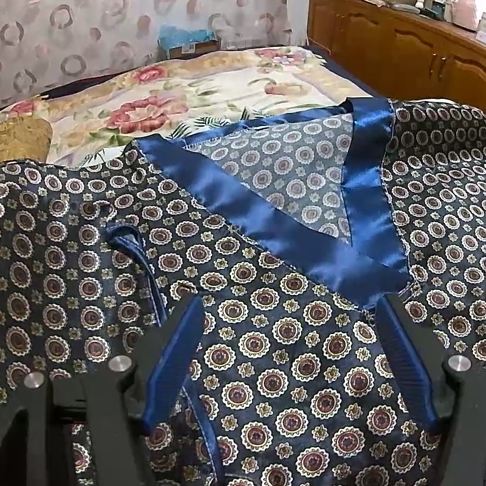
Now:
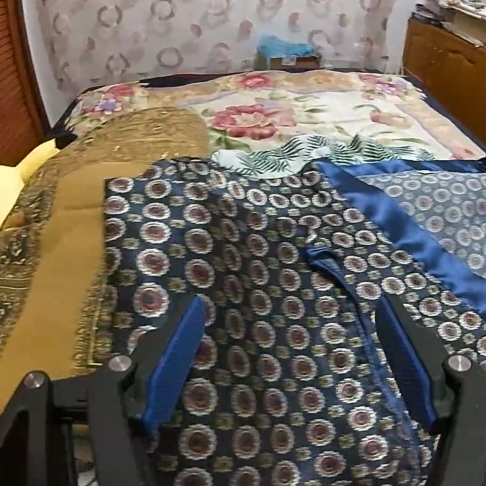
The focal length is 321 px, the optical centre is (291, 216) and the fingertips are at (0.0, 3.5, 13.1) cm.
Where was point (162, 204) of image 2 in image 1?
out of view
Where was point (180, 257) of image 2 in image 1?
out of view
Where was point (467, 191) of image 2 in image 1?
[303, 137]
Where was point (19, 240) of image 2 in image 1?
out of view
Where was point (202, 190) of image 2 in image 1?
[5, 189]
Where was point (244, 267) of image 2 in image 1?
[38, 253]
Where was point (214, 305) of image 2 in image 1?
out of view
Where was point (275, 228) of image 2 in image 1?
[76, 212]
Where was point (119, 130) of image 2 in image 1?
out of view
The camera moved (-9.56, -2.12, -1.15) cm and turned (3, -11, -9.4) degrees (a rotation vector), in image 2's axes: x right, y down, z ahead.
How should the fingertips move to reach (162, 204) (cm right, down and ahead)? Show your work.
Same point in image 1: out of view, so can't triangulate
Depth ≈ 17.1 cm
Right of the camera ≈ -7.3 cm
Down from the camera ≈ -0.7 cm
Offset = (right, down, depth) - fingertips = (-7.3, -0.7, 17.1) - (0.0, 3.5, 13.1) = (-7.3, -4.2, 4.0) cm
Between the fingers? no
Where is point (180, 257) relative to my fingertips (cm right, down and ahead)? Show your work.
Same point in image 1: out of view, so can't triangulate
Depth ≈ 14.7 cm
Right of the camera ≈ -5.3 cm
Down from the camera ≈ 2.0 cm
Offset = (right, down, depth) - fingertips = (-5.3, 2.0, 14.7) - (0.0, 3.5, 13.1) = (-5.3, -1.5, 1.6) cm
Between the fingers? no
